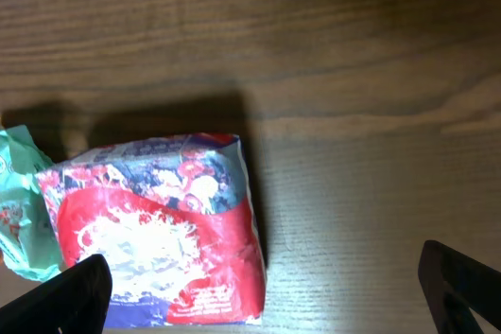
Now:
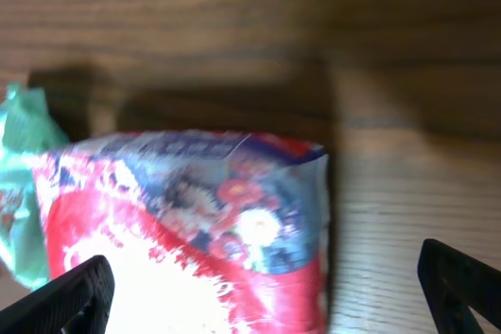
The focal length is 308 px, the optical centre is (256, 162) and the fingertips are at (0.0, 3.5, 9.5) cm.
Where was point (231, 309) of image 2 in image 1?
[197, 239]
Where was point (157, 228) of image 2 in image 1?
[142, 201]
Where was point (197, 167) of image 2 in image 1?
[162, 158]
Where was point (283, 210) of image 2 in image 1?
[217, 174]
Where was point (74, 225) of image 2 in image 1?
[80, 214]
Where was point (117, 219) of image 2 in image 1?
[112, 203]
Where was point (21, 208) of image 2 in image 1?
[23, 218]
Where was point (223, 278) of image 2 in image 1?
[190, 222]
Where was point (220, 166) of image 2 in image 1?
[177, 155]
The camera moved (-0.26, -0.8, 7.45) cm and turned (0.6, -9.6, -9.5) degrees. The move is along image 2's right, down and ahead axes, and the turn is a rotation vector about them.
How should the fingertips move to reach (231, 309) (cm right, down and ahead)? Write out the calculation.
Same point in image 1: (197, 239)
Lens distortion: small
With the camera's turn undone = (197, 239) rotated by (-0.6, 9.6, 9.5) degrees = (237, 234)
Disparity in y = 234 - 309 = -75 px
Pixels from centre = 234 - 162 = 72 px
Depth = (focal length * move down - pixels from centre * move ahead) / disparity = (308 * (-0.8) - 72 * 7.45) / (-75) = (-246.4 - 536.4) / (-75) = -782.8 / (-75) = 10.4 cm
Right of the camera = (x - centre x) * depth / focal length = (231 - 256) * 10.4 / 308 = -0.8 cm
Down from the camera = (y - centre y) * depth / focal length = (309 - 162) * 10.4 / 308 = 5.0 cm
Offset = (right, down, depth) - fingertips = (-0.8, 5.0, 10.4) - (0.0, 3.5, 9.5) = (-0.8, 1.5, 0.9) cm
Between the fingers? maybe
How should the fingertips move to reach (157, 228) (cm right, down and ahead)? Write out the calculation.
Same point in image 1: (142, 201)
Lens distortion: small
With the camera's turn undone = (142, 201) rotated by (-0.6, 9.6, 9.5) degrees = (193, 188)
Disparity in y = 188 - 228 = -40 px
Pixels from centre = 188 - 162 = 26 px
Depth = (focal length * move down - pixels from centre * move ahead) / disparity = (308 * (-0.8) - 26 * 7.45) / (-40) = (-246.4 - 193.7) / (-40) = -440.1 / (-40) = 11.0 cm
Right of the camera = (x - centre x) * depth / focal length = (157 - 256) * 11.0 / 308 = -3.5 cm
Down from the camera = (y - centre y) * depth / focal length = (228 - 162) * 11.0 / 308 = 2.4 cm
Offset = (right, down, depth) - fingertips = (-3.5, 2.4, 11.0) - (0.0, 3.5, 9.5) = (-3.5, -1.1, 1.5) cm
Between the fingers? no
